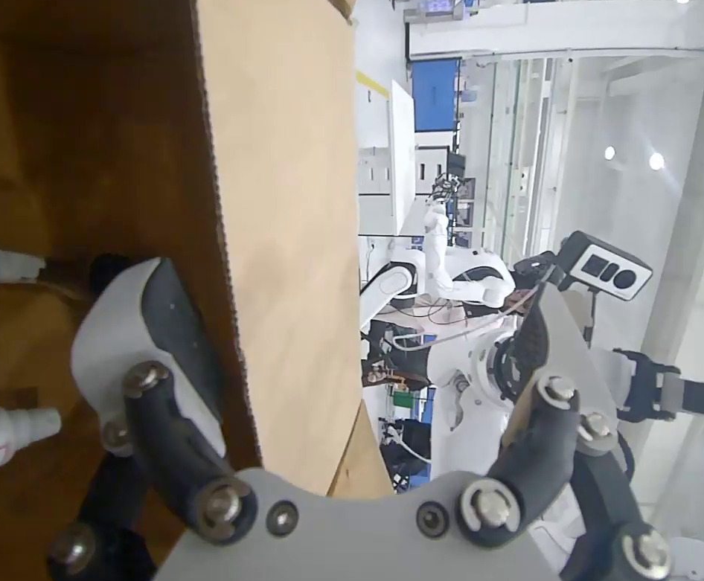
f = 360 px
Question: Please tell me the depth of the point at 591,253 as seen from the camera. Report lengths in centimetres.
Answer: Around 27.9 cm.

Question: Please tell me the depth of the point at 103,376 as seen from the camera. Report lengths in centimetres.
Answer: Around 7.6 cm.

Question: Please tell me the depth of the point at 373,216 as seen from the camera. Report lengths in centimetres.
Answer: Around 305.2 cm.

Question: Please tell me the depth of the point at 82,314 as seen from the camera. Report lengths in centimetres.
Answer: Around 20.2 cm.

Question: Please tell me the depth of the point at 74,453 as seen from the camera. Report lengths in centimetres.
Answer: Around 20.5 cm.

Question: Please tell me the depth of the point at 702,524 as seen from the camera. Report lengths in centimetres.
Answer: Around 548.1 cm.

